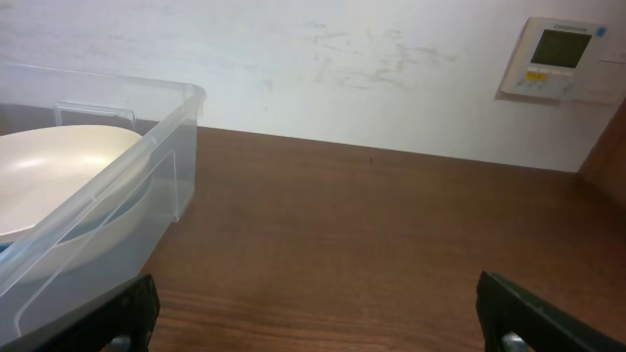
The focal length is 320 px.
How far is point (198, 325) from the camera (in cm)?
26.1
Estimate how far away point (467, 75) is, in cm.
54.8
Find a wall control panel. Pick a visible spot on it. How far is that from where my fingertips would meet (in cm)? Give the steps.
Where the fingertips would meet: at (309, 291), depth ≈ 9.5 cm
Wall control panel: at (558, 57), depth ≈ 51.5 cm
Ahead = object depth − fingertip depth = 51.5 − 9.5 = 42.0 cm
Right of the fingertips ≈ 40.7 cm
Down from the fingertips ≈ -22.8 cm
Distance = √(ahead² + right² + down²) = √(42.0² + 40.7² + (-22.8)²) = 62.8 cm
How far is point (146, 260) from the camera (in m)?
0.317
